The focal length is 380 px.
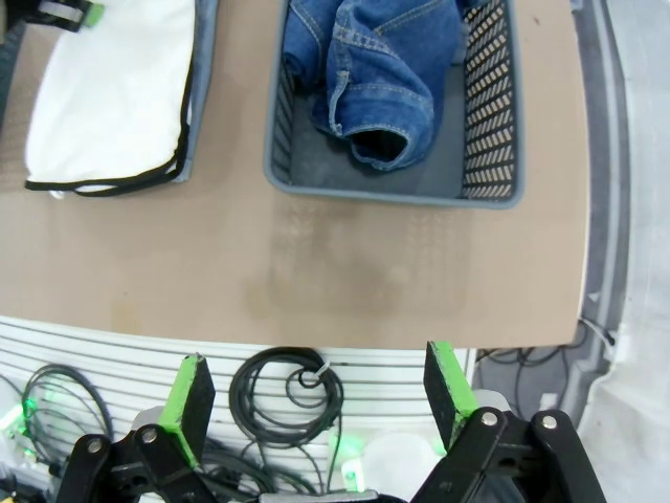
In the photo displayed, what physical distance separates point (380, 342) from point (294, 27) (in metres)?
0.34

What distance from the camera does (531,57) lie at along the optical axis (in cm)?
41.6

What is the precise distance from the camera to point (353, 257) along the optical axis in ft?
1.41

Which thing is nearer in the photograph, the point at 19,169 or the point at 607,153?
the point at 19,169

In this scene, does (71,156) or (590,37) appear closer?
(71,156)

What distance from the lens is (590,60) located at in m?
1.29

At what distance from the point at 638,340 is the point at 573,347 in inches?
12.15

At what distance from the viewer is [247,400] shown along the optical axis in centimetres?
57.9

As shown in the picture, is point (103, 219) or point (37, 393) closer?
point (103, 219)

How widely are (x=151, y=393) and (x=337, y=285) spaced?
404 mm

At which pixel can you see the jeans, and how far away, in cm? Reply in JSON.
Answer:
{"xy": [366, 73], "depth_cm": 28.2}

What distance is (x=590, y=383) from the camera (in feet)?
4.57

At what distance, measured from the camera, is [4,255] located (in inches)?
15.90

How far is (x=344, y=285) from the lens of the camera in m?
0.43

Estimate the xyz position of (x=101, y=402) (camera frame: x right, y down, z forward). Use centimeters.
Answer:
(-42.5, 26.0, 57.1)

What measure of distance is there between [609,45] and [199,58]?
6.293 ft

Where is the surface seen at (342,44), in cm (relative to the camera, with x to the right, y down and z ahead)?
(0.7, -16.8, 26.7)

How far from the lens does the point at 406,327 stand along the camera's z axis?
441 millimetres
